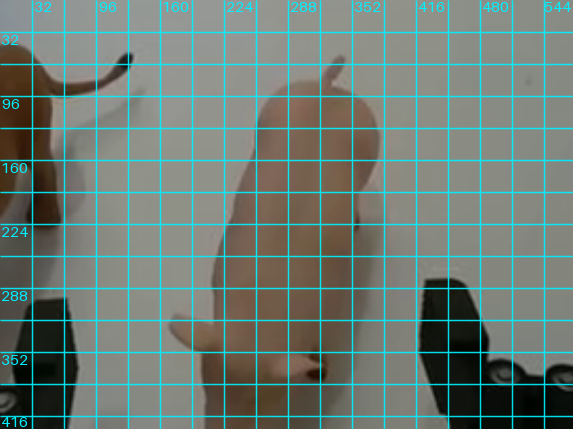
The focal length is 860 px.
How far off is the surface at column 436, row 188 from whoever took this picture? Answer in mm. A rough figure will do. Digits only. 251
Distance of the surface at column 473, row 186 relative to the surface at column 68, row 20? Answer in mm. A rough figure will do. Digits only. 145
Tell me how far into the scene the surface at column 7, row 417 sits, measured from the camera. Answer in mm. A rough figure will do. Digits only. 146
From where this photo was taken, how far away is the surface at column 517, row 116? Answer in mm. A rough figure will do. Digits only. 267
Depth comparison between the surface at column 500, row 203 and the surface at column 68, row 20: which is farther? surface at column 68, row 20
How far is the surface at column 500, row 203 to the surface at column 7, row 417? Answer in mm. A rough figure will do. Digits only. 152
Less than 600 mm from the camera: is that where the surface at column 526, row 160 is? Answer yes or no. yes
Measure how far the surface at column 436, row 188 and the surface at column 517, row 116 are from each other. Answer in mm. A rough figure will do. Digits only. 40
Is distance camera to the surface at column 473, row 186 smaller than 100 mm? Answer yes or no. no
